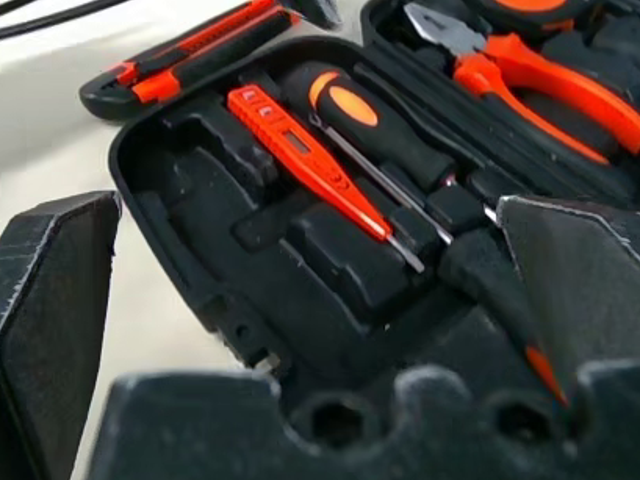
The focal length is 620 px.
<question>From where the camera stands, is the point at (534, 52) or the point at (427, 164) closer?</question>
<answer>The point at (427, 164)</answer>
<question>From where the camera stands, is the point at (449, 128) or the point at (201, 293) closer?</question>
<answer>The point at (201, 293)</answer>
<question>From where the camera stands, is the point at (116, 52) or the point at (528, 252) closer?</question>
<answer>The point at (528, 252)</answer>
<question>Estimate the distance from the camera to the point at (244, 179).</question>
<answer>27.5cm</answer>
<question>Calculate the distance from the point at (427, 164) to the point at (449, 128).</question>
<answer>2.4cm</answer>
<question>The point at (534, 52) from the point at (528, 252), distance?</question>
<answer>24.8cm</answer>
